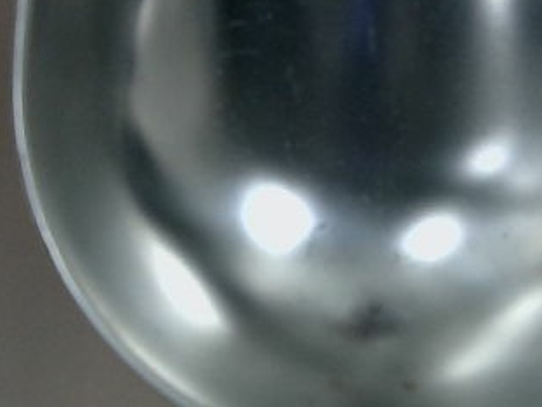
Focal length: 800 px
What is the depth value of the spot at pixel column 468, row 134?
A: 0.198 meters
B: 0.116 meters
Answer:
B: 0.116 meters
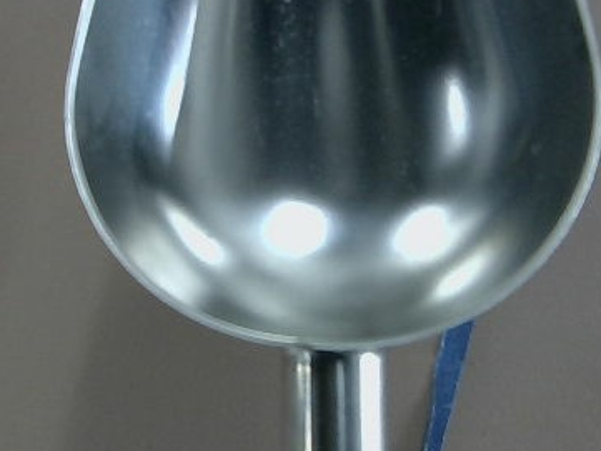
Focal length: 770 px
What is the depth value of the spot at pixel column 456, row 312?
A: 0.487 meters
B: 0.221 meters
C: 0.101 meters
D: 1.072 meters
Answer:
C: 0.101 meters
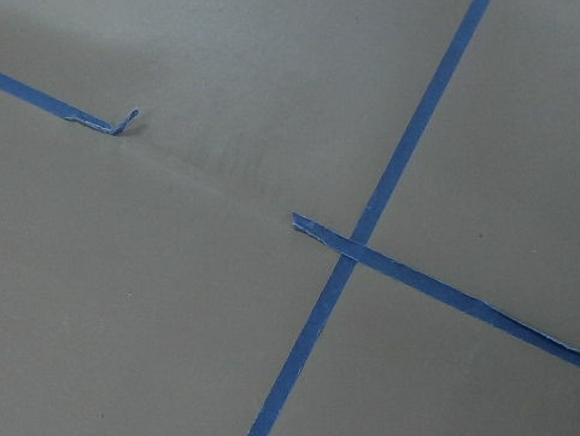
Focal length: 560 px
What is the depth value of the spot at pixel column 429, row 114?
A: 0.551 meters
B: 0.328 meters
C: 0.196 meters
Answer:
B: 0.328 meters
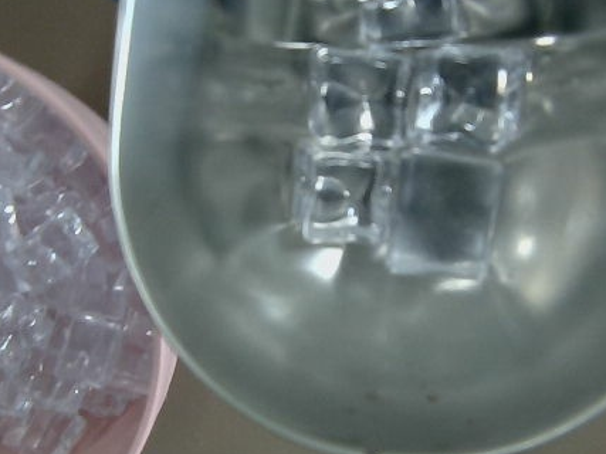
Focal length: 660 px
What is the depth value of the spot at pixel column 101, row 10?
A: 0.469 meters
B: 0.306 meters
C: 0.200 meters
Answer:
B: 0.306 meters
